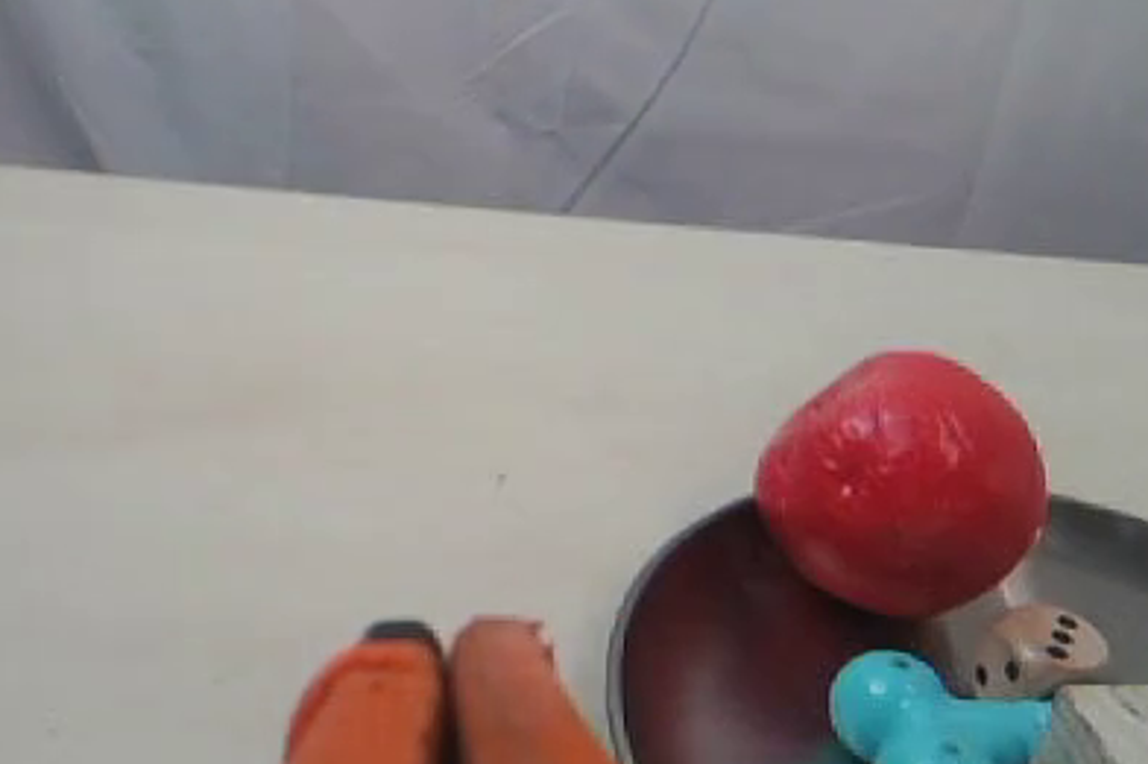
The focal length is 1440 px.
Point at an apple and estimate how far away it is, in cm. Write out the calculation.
Pixel: (900, 490)
Endpoints: (814, 581), (1000, 394)
Apparent size = √((1000 − 814)² + (581 − 394)²) = 264 px
True size ≈ 7.8 cm
Depth = focal length × true size / apparent size = 1440 × 7.8 / 264 = 42.5 cm
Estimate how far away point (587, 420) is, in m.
0.54
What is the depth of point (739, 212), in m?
0.86
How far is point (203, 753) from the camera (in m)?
0.37
